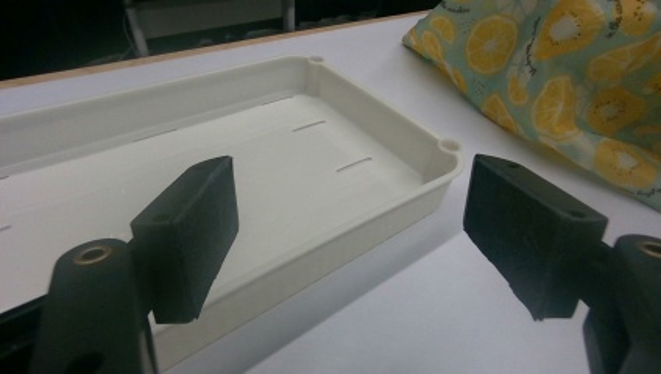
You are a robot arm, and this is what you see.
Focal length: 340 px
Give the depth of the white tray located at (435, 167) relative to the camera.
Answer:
~24.3 centimetres.
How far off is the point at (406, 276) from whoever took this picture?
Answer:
~19.6 centimetres.
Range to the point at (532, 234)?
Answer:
~7.9 centimetres.
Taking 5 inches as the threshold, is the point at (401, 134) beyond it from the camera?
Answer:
Yes.
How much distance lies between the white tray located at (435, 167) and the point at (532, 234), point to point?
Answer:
~16.9 centimetres.
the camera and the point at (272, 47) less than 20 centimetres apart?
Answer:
No.
